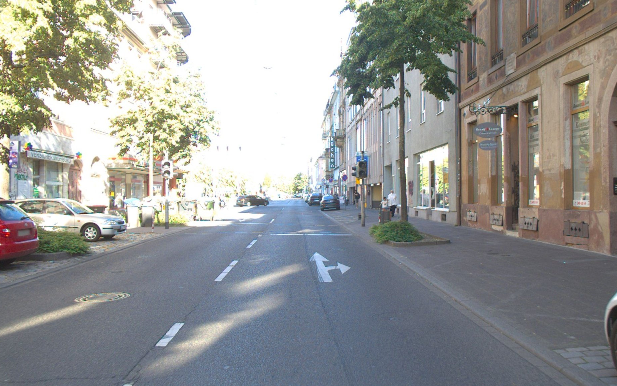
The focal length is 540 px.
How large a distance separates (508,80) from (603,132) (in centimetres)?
523

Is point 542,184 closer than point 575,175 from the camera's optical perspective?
No

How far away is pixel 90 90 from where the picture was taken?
1778cm

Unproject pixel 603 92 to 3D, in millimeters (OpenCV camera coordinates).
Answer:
(6348, -2067, 11567)

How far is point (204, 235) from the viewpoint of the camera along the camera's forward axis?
2070 cm

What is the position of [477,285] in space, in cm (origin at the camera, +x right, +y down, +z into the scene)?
(279, 144, 885)

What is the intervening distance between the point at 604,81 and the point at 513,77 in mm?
4620

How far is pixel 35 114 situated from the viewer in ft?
51.7

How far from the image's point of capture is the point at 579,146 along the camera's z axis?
13.2 m

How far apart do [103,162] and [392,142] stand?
1895 centimetres

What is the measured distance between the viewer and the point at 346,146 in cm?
6761

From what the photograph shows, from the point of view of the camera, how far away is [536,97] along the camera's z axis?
14933 millimetres

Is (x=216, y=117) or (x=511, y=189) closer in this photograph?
(x=511, y=189)

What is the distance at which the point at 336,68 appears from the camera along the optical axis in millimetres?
18083

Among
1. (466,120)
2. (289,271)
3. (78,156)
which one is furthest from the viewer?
(78,156)

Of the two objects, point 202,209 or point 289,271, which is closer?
point 289,271

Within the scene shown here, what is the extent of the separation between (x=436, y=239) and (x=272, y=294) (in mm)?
9097

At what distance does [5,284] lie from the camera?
32.0 ft

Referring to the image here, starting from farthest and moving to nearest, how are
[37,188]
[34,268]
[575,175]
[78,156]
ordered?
[78,156] > [37,188] > [575,175] > [34,268]

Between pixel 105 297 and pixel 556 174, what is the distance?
1108 cm

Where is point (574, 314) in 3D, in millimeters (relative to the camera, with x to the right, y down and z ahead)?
(3269, 1427, 6604)

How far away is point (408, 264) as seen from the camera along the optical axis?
11673mm

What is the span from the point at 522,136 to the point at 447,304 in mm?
9556
